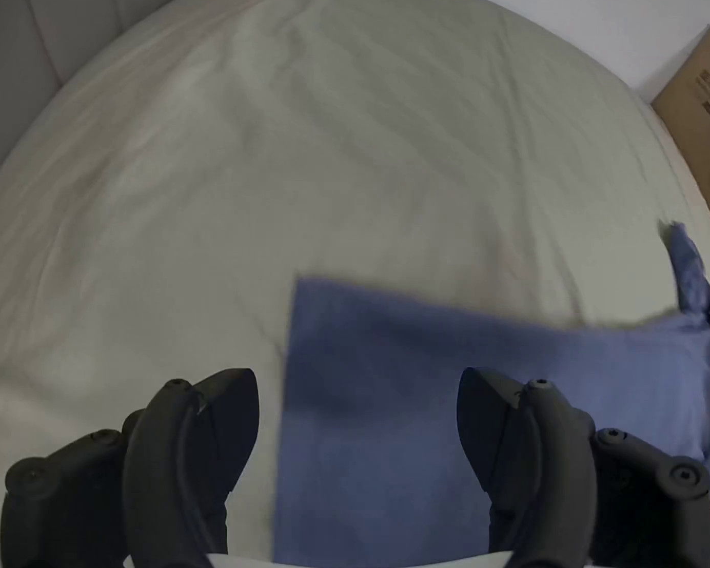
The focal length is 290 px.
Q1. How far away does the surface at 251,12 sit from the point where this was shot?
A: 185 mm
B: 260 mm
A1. B

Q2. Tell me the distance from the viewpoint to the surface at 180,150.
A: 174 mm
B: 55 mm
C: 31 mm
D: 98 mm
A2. A

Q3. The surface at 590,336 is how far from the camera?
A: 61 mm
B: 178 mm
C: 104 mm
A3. B

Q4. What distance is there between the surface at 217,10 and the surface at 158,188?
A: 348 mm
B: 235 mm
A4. A

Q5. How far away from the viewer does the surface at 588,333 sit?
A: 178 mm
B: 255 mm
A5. A

